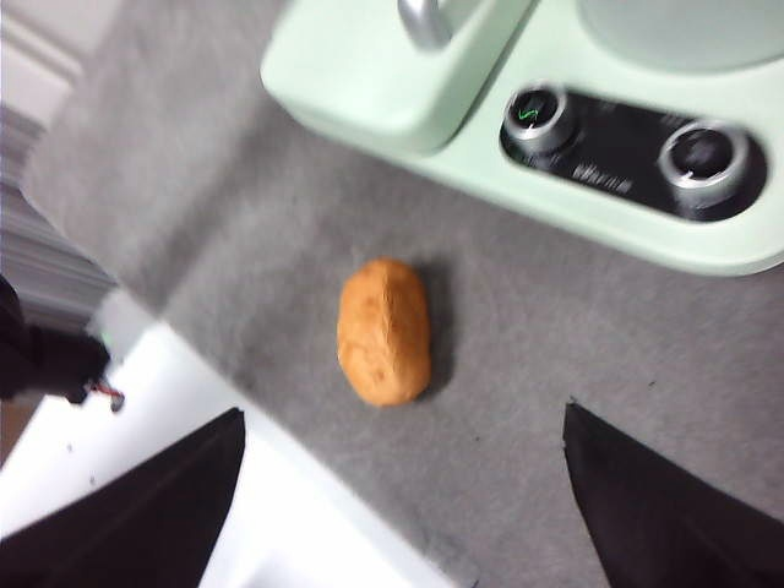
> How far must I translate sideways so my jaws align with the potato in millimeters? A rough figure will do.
10 to the left
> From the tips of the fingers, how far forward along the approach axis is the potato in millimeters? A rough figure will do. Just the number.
191
